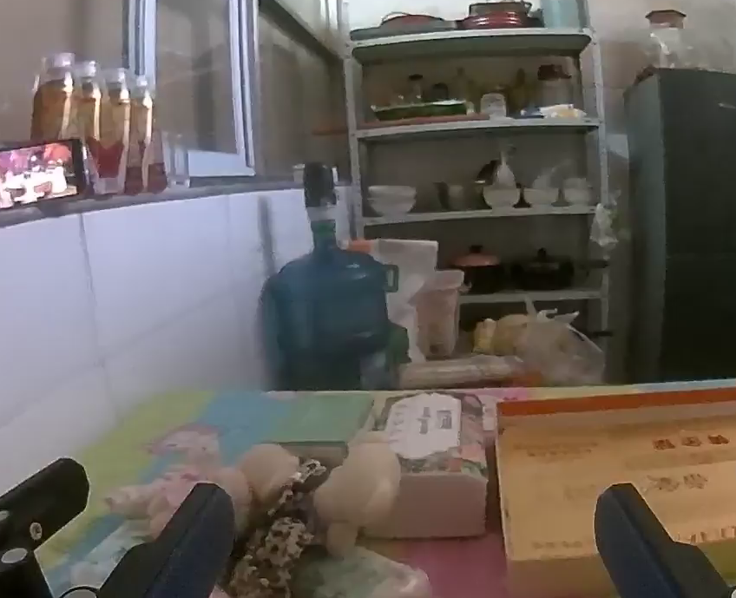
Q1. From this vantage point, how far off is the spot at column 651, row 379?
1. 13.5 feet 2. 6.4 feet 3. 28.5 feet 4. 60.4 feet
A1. 2

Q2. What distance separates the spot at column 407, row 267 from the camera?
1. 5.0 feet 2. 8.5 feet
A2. 1

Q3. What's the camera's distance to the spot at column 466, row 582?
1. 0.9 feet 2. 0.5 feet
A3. 1

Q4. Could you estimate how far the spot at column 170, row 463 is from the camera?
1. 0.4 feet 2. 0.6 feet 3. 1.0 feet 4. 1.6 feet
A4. 4

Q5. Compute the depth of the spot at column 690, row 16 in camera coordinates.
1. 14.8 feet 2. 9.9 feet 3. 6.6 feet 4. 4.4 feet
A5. 3

